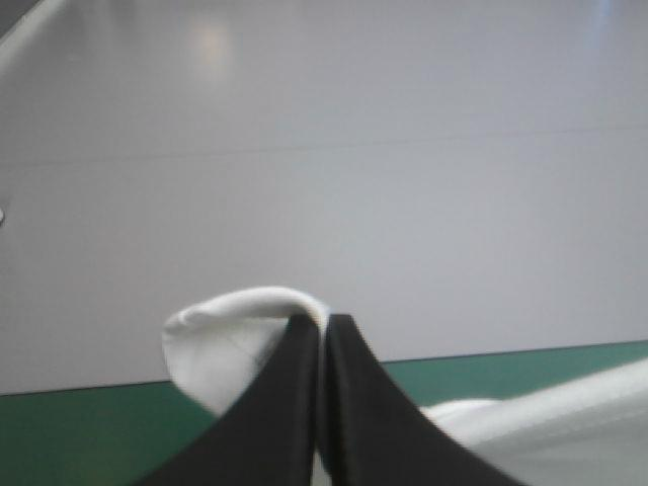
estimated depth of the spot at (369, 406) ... 0.078 m
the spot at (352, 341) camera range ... 0.101 m
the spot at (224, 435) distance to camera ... 0.070 m
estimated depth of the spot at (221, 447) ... 0.067 m
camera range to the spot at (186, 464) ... 0.062 m
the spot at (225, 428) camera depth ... 0.072 m
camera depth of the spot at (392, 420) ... 0.074 m
